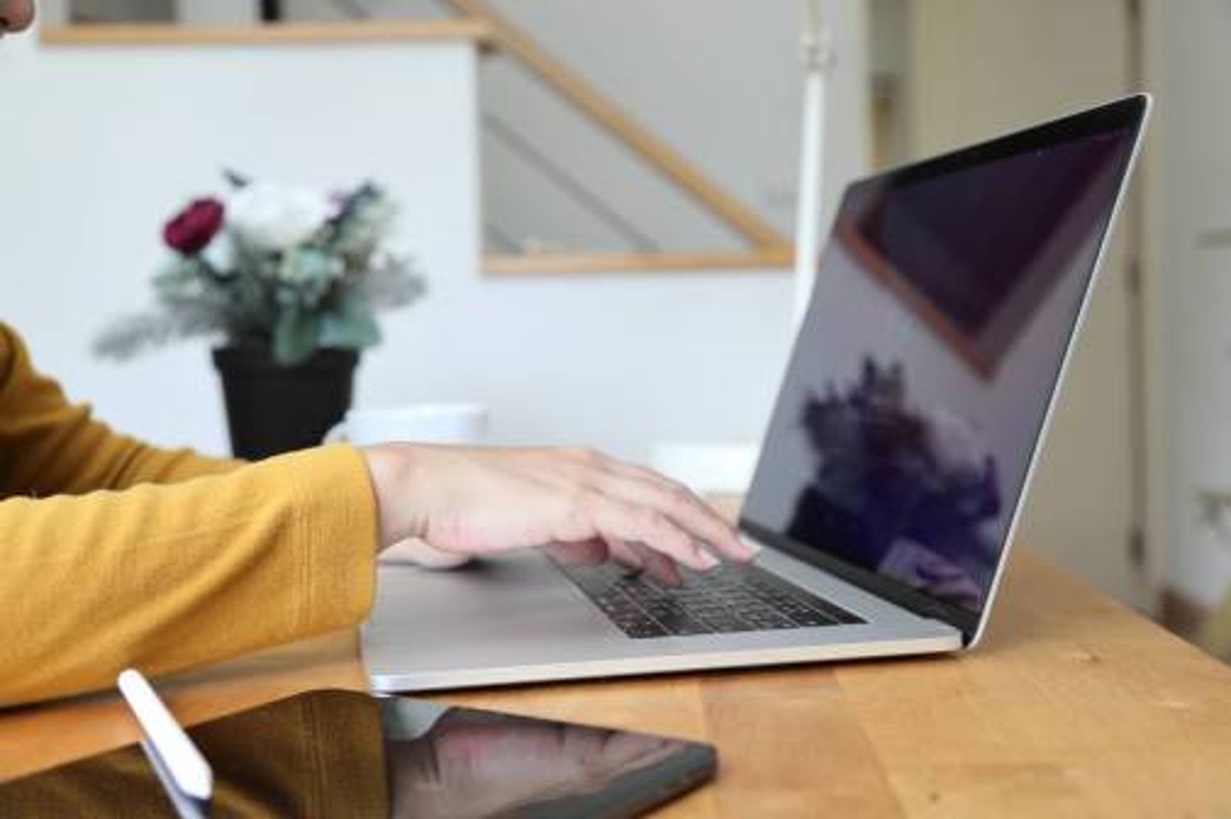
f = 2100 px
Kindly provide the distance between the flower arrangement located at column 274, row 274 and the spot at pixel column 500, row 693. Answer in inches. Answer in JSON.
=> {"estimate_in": 26.5}
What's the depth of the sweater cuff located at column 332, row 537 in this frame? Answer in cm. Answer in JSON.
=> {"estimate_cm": 86.0}
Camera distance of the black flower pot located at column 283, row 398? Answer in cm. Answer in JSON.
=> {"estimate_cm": 144.8}
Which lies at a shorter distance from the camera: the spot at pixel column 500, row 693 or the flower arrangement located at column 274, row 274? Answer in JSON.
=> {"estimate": "spot at pixel column 500, row 693"}
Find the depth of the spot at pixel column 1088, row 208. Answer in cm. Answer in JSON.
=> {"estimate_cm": 90.8}
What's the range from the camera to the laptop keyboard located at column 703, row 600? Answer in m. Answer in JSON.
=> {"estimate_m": 0.956}
